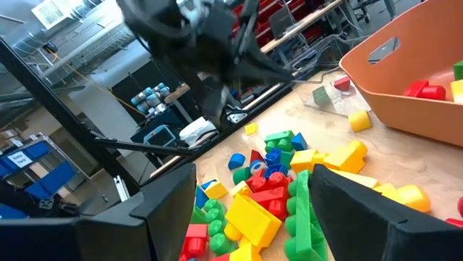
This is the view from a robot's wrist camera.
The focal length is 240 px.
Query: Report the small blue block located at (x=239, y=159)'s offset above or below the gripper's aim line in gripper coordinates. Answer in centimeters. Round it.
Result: 20cm down
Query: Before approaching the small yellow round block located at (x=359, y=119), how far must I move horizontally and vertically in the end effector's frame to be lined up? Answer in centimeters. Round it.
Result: 20cm to the right, 6cm down
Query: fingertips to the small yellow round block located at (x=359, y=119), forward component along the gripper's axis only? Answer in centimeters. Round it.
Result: 27cm
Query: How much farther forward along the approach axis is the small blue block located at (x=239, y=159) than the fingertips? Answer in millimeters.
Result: 395mm
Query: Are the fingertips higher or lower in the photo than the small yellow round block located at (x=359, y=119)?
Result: lower
